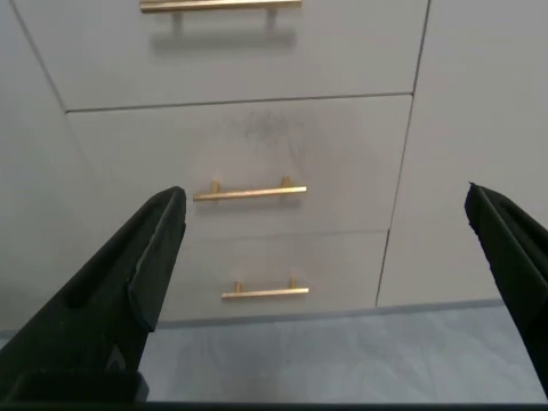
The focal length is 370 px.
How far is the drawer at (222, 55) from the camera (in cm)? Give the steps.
True span ≈ 37.9 cm
Edge pixels: (41, 55), (417, 55)
Span in the image = 417 - 41 = 376 px
Distance = focal length × true span / span in the image = 370 × 37.9 / 376 = 37.3 cm
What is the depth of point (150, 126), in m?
0.424
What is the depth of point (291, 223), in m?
0.540
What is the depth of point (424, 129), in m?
0.450
